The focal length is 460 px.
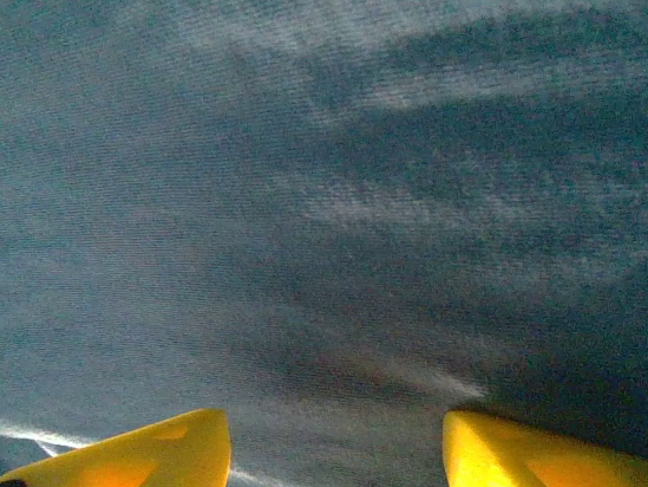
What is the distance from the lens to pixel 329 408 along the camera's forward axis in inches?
4.22

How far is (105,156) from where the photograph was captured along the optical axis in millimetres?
104

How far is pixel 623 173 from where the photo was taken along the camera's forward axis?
0.060 meters

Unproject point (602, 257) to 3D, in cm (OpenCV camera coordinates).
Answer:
(4.0, 0.2, 6.6)

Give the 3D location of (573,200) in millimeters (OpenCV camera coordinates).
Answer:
(35, -6, 64)

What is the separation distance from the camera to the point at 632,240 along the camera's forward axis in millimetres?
63

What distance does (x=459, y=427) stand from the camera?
83 millimetres

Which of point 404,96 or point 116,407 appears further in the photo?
point 116,407

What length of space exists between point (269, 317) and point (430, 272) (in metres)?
0.040

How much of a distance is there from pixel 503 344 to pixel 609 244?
2.5 cm

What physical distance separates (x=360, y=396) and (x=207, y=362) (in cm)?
4.4

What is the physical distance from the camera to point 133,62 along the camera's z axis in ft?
0.292

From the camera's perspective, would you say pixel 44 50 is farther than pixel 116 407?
No

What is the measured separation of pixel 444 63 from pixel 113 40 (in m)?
0.063

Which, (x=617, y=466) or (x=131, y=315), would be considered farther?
(x=131, y=315)

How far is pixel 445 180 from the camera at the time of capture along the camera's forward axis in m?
0.071

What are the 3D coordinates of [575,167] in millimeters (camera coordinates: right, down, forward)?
(34, -10, 62)

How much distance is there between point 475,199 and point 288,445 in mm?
86

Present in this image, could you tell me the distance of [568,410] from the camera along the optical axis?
79 mm

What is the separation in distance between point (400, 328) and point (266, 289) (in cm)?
3.0

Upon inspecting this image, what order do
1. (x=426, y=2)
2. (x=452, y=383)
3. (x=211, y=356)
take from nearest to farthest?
(x=426, y=2) → (x=452, y=383) → (x=211, y=356)

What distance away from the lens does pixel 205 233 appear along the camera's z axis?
0.329 ft

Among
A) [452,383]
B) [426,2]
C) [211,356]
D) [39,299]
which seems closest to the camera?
[426,2]
